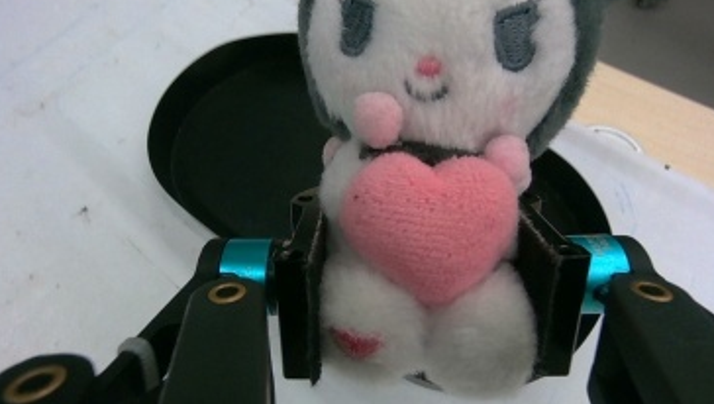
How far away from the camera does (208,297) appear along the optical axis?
6.8 cm

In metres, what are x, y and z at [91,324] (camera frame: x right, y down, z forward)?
(-0.156, 0.072, 0.252)

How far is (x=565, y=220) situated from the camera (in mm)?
253

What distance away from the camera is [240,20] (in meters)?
0.37

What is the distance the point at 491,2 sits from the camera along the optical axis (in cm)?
6.8

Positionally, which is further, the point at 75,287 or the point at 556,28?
the point at 75,287

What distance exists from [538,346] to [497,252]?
0.062 feet

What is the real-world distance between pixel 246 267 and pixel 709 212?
0.952 feet

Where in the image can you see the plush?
[432, 165]

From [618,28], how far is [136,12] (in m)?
1.32

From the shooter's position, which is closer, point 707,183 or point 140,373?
point 140,373

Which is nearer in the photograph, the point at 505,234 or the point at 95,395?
the point at 95,395

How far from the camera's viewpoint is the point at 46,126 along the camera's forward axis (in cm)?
32.9

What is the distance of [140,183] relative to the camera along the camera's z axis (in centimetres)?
29.6

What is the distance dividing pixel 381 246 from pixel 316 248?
1.3 cm

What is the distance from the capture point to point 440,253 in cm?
7.2

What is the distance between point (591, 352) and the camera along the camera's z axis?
22.1cm

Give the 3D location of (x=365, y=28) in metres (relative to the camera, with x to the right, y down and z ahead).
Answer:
(0.002, -0.030, 0.074)
